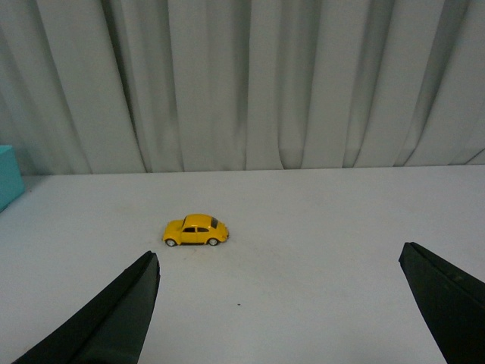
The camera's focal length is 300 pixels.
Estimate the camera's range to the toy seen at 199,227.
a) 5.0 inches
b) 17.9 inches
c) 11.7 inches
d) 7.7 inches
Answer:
b) 17.9 inches
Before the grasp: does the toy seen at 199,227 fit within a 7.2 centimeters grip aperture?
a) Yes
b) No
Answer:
a) Yes
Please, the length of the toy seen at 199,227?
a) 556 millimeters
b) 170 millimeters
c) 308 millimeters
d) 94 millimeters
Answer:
d) 94 millimeters
